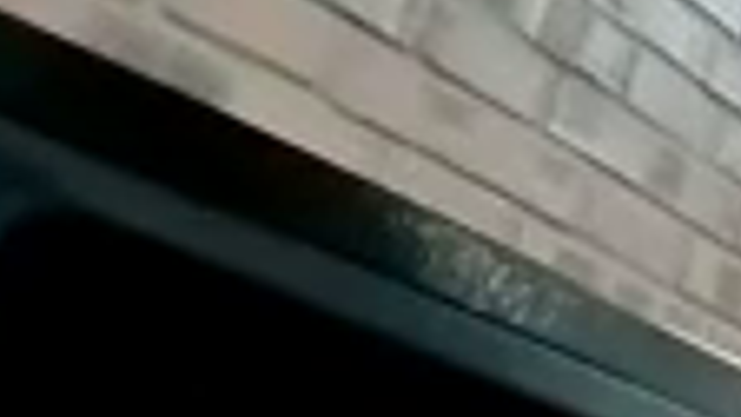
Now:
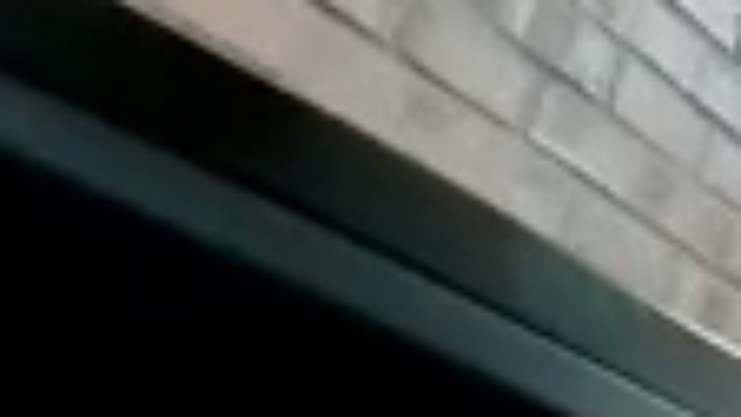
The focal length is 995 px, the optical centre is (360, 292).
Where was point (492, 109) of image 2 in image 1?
[510, 104]
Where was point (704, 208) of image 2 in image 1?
[717, 189]
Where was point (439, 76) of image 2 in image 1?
[459, 76]
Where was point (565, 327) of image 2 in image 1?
[572, 341]
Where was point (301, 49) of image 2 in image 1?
[330, 58]
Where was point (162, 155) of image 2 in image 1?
[233, 220]
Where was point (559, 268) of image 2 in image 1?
[570, 286]
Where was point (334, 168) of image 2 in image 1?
[368, 221]
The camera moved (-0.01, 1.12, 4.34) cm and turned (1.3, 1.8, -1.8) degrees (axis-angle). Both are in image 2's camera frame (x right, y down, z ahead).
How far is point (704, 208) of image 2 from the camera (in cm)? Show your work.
In image 1: (717, 189)
Lens distortion: too large to triangulate
Depth by eye ≈ 81.3 cm
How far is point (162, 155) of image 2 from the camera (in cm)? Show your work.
In image 1: (233, 220)
Lens distortion: small
Corrected for the turn = (233, 220) rotated by (-1.3, -1.8, 1.8) degrees = (203, 238)
Disparity in y = 238 − 155 = 83 px
Pixels from centre = 238 − 292 = -54 px
Depth = (focal length × move down − pixels from centre × move ahead) ÷ disparity = (995 × 1.12 − (-54) × 4.34) ÷ 83 = (1114.4 − (-234.36)) ÷ 83 = 1348.76 ÷ 83 = 16.3 cm
